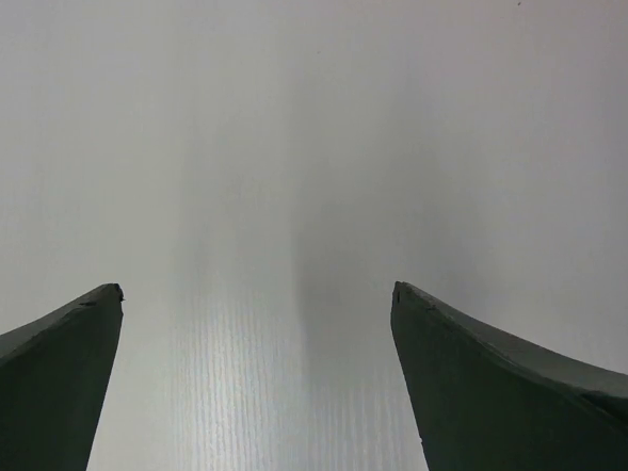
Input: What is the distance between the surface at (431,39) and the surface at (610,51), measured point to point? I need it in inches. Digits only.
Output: 3.0
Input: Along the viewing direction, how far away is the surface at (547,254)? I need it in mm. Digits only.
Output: 214
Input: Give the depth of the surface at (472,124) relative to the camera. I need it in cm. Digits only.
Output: 22.9
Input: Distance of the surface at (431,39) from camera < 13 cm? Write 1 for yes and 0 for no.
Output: 0
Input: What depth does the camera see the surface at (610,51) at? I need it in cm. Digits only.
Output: 22.3
